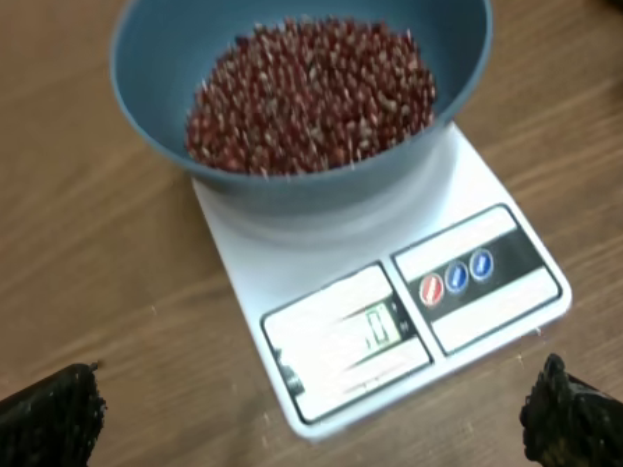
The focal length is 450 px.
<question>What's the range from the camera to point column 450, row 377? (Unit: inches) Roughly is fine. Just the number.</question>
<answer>9</answer>
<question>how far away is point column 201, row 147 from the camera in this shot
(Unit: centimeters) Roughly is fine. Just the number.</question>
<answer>23</answer>
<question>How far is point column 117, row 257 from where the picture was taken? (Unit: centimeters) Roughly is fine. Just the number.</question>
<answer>27</answer>
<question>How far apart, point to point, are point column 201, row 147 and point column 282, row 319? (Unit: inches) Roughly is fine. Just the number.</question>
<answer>4</answer>
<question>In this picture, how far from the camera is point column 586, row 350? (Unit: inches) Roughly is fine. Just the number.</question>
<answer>9</answer>
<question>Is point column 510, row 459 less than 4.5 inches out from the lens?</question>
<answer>nope</answer>
